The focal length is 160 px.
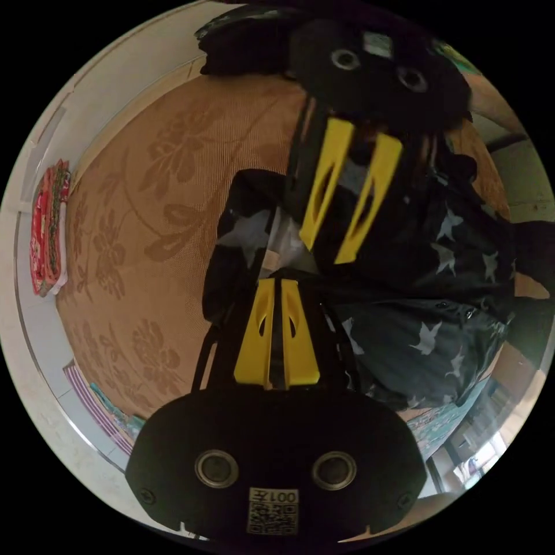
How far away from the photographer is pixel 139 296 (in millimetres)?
218

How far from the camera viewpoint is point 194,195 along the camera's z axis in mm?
185

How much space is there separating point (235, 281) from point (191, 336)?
0.122 meters

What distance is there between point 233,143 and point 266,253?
168 mm

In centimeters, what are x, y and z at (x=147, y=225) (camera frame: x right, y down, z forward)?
(-20.7, -9.1, 19.6)

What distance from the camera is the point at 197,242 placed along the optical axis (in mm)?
195

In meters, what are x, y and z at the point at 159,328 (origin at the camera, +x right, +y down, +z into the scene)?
(-0.202, 0.075, 0.225)

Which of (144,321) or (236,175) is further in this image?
(144,321)

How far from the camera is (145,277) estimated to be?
0.211 metres

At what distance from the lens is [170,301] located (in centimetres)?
21.3

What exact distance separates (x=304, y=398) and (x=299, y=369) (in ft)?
0.052

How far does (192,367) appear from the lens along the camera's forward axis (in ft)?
0.766

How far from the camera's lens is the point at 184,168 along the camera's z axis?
17.9 centimetres

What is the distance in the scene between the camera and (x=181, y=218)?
191mm

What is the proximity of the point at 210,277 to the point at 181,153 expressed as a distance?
20.5cm

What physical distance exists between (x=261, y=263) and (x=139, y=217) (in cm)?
22.7

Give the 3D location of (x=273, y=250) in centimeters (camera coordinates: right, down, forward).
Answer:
(-0.7, -3.8, 18.1)

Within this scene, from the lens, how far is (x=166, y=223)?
194 mm

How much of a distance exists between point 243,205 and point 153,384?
0.409m

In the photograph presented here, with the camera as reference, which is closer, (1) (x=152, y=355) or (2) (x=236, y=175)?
(2) (x=236, y=175)
